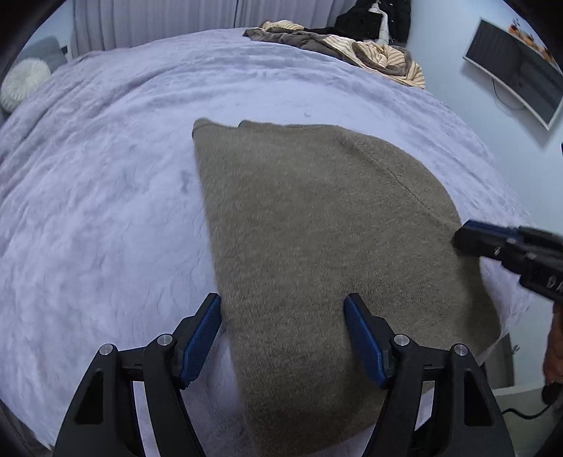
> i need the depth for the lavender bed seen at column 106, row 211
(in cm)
Looks like 16.6 centimetres.
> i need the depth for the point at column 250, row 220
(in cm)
Looks like 12.6 centimetres.
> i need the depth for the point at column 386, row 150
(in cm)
Looks like 18.8 centimetres.
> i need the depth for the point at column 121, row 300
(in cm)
Looks like 12.6 centimetres.
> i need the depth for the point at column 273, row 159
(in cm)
Looks like 15.8 centimetres.
